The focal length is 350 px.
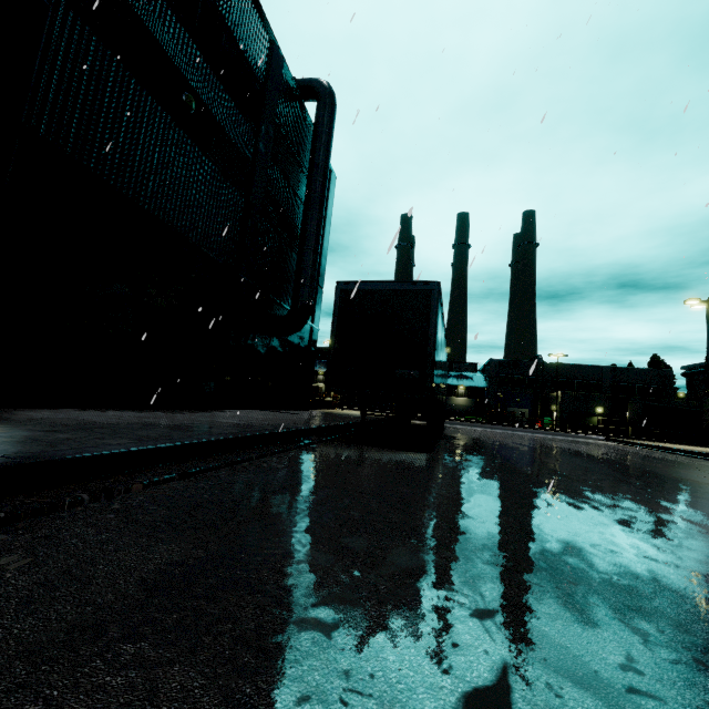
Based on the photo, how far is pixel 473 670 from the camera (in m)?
1.34

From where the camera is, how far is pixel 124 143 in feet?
27.6

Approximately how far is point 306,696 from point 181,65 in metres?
13.6

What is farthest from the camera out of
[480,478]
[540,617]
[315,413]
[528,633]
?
[315,413]

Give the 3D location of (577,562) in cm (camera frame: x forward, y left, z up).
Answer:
(251, -158, -147)

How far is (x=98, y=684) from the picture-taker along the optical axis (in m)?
1.12

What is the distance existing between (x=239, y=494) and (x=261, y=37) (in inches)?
687

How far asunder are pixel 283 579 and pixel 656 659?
171 cm

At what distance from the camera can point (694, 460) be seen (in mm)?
14992

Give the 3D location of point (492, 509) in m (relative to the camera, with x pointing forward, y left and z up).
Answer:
(3.74, -1.45, -1.63)

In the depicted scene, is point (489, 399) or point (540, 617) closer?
point (540, 617)

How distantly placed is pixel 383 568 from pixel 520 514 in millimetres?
2176

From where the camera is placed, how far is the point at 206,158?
36.8 feet

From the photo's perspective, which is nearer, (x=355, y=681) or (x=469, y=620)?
(x=355, y=681)

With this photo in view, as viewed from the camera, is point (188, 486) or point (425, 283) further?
point (425, 283)

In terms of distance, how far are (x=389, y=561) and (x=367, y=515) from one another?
88 centimetres

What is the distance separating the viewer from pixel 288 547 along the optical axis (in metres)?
2.27

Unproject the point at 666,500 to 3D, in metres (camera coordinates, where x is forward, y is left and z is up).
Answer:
(5.23, -4.60, -2.15)

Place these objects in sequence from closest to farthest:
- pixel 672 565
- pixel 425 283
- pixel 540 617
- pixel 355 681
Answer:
pixel 355 681 < pixel 540 617 < pixel 672 565 < pixel 425 283

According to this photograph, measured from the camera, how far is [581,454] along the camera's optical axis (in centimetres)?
1196

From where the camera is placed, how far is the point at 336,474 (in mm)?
4688

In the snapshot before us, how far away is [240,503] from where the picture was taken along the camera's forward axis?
3.08m

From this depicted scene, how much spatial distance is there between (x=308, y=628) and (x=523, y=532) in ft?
7.59
